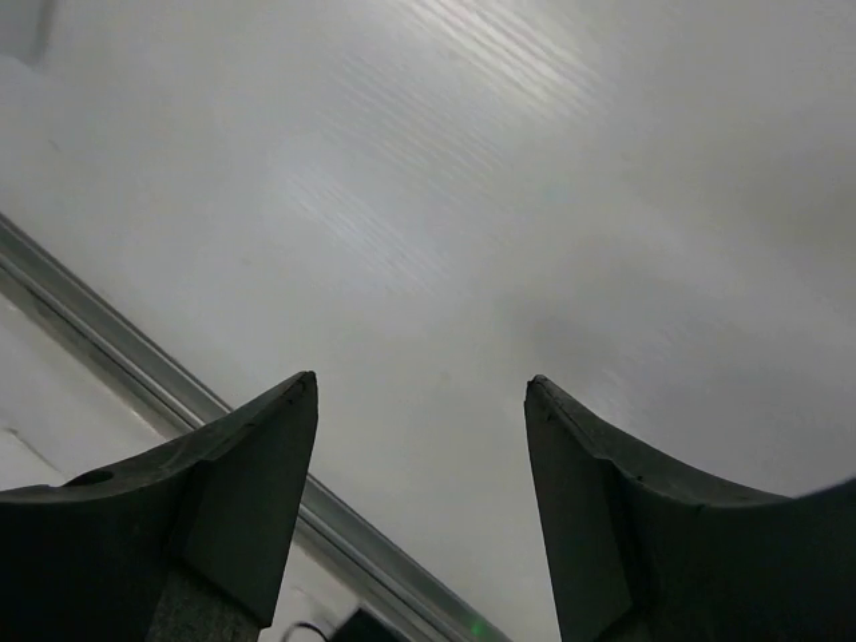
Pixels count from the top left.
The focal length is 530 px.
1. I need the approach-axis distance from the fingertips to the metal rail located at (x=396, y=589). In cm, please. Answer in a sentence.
In the pointing direction, the distance still to close between the jaws and the metal rail located at (x=396, y=589) is 1.3 centimeters.
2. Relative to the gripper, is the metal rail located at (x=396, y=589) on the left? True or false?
True
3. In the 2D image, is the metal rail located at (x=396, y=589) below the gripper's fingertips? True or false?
True.
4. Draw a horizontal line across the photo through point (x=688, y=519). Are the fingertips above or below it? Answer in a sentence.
In the photo, the fingertips are above point (x=688, y=519).
